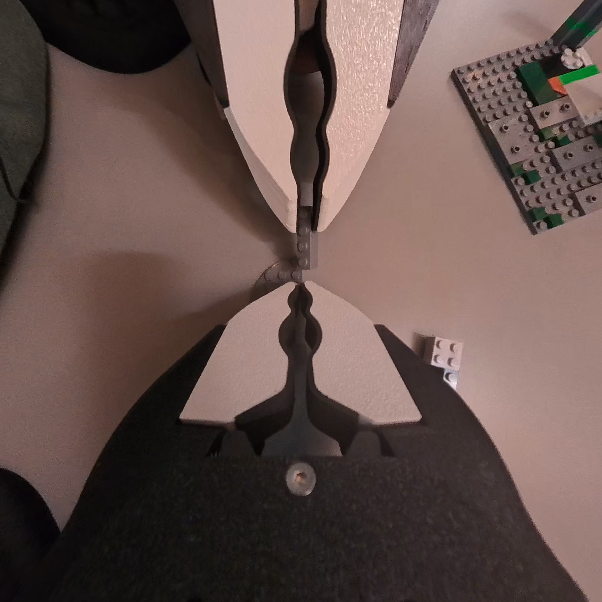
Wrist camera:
need distance the brick at <304, 243> to the round grey studded plate at <277, 276>
I need it in centimetres. 3.3 cm
Is the brick at <304, 243> nearer the camera than the round grey studded plate at <277, 276>, or is it the reverse? the brick
In this picture, how far from the camera is the spot at pixel <302, 390> in centimetres? 14.7 cm
How far would I have to move to get from the spot at pixel <302, 390> to the spot at pixel <593, 571> in a straight line in centimetres? 19.0 cm
The spot at pixel <415, 2> and the spot at pixel <594, 328>: which one is nearer to the camera? the spot at pixel <415, 2>
